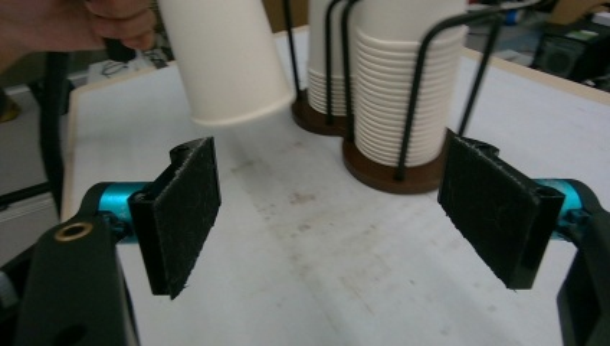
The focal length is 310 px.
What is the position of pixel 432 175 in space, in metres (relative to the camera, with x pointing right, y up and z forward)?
(0.102, -0.002, 0.249)

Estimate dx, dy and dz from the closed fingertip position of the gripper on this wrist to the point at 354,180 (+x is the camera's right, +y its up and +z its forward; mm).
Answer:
(34, -1, 156)

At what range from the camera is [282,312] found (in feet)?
0.61

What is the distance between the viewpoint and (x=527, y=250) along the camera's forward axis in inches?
2.91

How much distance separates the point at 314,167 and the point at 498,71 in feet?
0.97

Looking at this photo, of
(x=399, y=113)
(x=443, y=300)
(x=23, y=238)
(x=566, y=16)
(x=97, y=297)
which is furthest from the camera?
(x=566, y=16)

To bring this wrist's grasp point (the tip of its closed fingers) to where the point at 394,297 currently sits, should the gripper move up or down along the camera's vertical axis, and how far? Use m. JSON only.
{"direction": "down", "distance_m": 0.069}

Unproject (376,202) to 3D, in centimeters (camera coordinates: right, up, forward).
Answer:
(5.6, -2.4, 24.7)

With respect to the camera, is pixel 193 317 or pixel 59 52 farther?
pixel 59 52

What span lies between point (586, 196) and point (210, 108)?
0.608 feet

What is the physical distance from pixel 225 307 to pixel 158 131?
243mm

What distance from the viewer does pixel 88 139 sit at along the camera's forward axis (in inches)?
14.26

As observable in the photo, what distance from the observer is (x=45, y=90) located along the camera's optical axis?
10.85 inches

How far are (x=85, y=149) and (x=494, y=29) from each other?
402 millimetres

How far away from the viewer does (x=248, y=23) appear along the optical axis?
188 mm

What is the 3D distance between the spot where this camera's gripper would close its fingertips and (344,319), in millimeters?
105

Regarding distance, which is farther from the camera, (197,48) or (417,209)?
(417,209)

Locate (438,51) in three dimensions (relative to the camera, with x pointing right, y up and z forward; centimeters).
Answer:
(8.5, 7.7, 19.8)

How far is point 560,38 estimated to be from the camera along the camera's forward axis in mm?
1223

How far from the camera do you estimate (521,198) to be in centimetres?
7.4

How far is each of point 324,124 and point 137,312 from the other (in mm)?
222

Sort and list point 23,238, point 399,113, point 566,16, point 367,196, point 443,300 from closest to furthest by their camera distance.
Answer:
1. point 443,300
2. point 399,113
3. point 367,196
4. point 23,238
5. point 566,16

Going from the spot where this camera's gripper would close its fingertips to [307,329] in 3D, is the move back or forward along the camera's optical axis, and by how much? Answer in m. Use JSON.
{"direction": "forward", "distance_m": 0.066}

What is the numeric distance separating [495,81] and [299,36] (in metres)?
0.34

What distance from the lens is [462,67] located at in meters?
0.42

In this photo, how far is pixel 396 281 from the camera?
0.640ft
